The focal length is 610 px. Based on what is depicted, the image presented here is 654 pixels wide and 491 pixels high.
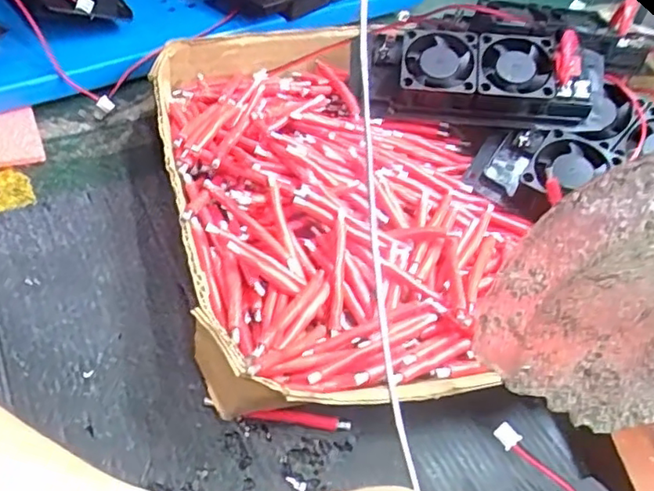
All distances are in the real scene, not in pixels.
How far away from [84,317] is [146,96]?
0.169m

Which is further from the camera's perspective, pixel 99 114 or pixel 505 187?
pixel 99 114

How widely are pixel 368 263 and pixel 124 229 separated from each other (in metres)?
0.125

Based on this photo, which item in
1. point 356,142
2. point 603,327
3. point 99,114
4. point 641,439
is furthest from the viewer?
point 99,114

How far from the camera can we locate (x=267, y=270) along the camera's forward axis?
26.2cm

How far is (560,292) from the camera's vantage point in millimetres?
186

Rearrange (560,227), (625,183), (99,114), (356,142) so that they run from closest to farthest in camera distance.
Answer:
1. (625,183)
2. (560,227)
3. (356,142)
4. (99,114)

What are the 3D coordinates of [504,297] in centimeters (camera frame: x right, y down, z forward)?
(5.9, 1.7, 20.4)

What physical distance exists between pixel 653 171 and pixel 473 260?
0.138 metres

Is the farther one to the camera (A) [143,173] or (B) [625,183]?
(A) [143,173]

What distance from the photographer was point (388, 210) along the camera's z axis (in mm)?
300

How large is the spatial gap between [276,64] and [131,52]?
9.1 cm

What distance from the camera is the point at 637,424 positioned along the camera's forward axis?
0.228m

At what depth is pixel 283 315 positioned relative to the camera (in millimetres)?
246

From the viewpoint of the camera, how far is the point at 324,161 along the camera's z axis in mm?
305

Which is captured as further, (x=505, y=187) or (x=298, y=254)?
(x=505, y=187)

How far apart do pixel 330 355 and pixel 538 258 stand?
0.324ft

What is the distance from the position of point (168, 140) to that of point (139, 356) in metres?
0.105

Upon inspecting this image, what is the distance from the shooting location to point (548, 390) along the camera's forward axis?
0.717 feet

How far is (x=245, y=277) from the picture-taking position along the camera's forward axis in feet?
0.863

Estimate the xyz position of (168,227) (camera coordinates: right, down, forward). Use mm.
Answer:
(-80, -9, 311)

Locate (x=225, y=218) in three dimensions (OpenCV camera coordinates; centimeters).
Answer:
(-4.6, -1.2, 28.2)

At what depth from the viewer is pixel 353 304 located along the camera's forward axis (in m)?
0.271
